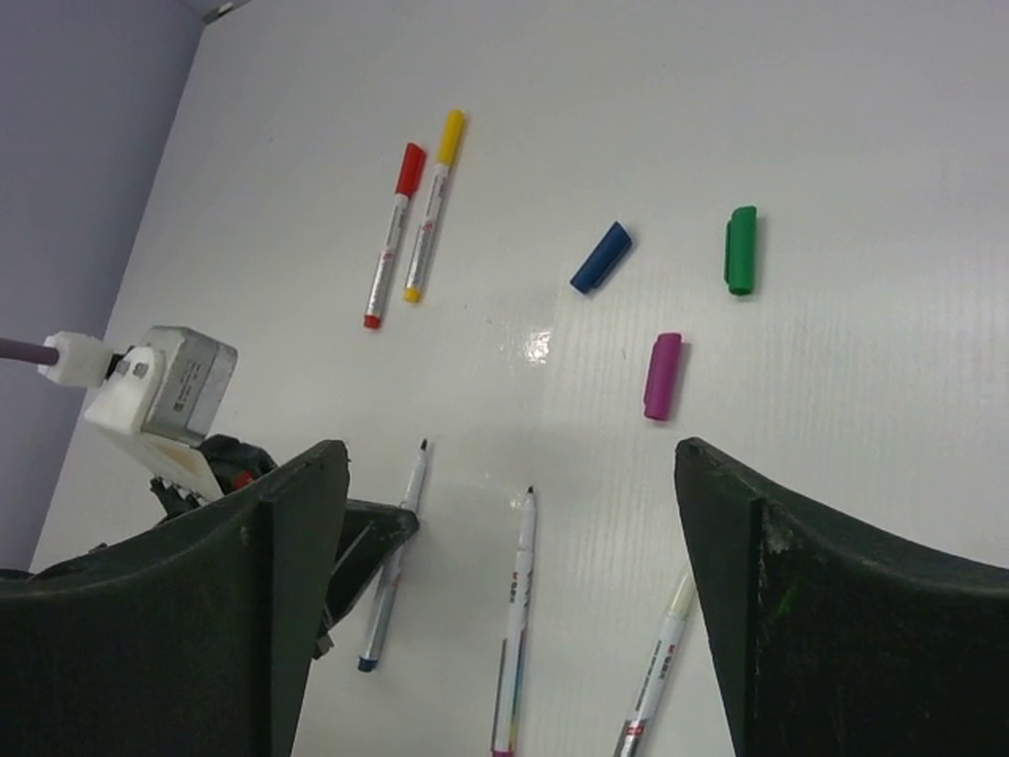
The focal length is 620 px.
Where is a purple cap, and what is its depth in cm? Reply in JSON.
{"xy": [664, 363], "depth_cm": 29.5}
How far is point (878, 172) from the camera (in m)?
0.273
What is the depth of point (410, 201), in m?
0.449
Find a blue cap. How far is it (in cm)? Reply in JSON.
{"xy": [615, 245], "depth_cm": 33.0}
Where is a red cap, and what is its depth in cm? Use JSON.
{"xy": [415, 153], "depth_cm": 45.0}
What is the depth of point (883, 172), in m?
0.272
